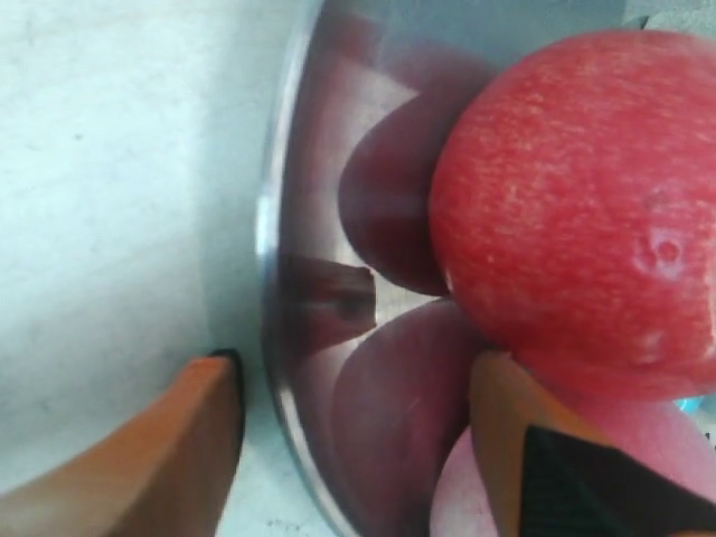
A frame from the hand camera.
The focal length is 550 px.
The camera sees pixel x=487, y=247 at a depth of 4 inches.
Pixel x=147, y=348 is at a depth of 5 inches.
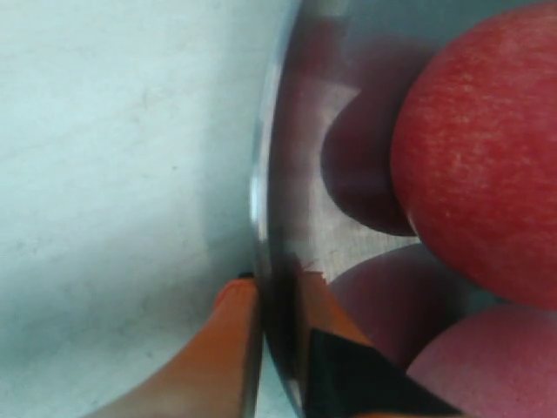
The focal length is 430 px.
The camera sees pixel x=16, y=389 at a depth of 4 inches.
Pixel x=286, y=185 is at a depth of 5 inches.
